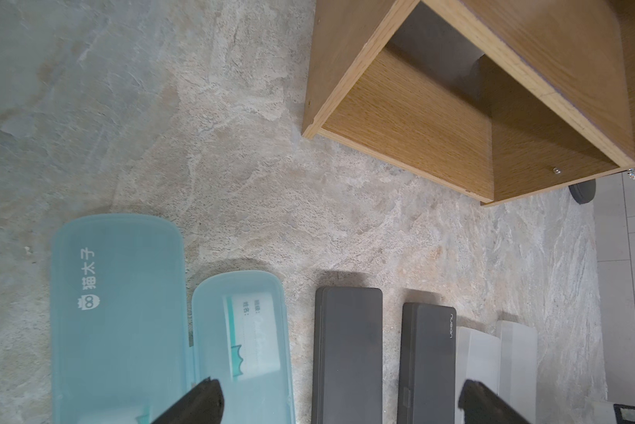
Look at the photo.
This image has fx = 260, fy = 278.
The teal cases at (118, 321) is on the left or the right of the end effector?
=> left
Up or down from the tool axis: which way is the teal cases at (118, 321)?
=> down
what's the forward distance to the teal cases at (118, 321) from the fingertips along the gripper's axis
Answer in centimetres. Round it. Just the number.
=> 7
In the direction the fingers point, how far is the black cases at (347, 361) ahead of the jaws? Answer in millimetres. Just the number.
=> 110
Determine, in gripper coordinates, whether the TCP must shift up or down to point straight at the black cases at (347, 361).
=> down
